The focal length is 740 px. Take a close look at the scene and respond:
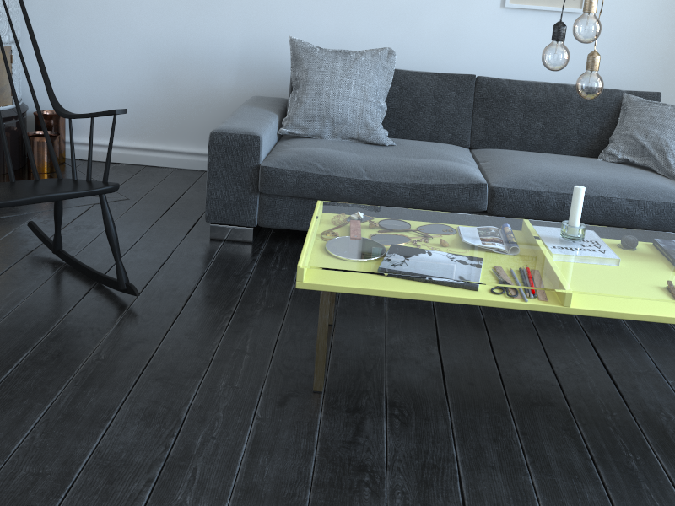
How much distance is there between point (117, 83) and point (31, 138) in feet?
1.86

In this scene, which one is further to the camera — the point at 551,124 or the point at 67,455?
the point at 551,124

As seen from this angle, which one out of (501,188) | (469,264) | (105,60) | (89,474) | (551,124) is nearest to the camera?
(89,474)

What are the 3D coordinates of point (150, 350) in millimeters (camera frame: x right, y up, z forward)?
(-560, -287, 2296)

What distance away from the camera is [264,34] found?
401 cm

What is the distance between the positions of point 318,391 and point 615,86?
276 centimetres

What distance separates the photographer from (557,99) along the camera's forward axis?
3650 mm

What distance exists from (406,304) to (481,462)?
914mm

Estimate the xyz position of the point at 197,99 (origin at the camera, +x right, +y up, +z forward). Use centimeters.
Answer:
(-80, 87, 416)

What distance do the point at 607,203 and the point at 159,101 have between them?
8.22 ft

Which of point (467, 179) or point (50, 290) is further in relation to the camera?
point (467, 179)

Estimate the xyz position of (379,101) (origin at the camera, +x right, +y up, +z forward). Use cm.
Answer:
(20, 72, 350)

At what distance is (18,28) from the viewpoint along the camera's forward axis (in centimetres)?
383

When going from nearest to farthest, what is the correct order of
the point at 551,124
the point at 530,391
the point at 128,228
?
the point at 530,391 < the point at 128,228 < the point at 551,124

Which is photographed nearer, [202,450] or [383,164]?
[202,450]

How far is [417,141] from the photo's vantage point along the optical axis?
12.0ft

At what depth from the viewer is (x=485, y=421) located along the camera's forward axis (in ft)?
6.81

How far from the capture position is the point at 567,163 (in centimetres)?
343

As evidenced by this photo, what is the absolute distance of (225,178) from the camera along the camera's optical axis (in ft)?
10.2

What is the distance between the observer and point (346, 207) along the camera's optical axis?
40.2 ft

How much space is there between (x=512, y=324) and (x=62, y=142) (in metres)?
2.77

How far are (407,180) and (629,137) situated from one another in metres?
1.20

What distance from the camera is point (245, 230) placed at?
3201 mm
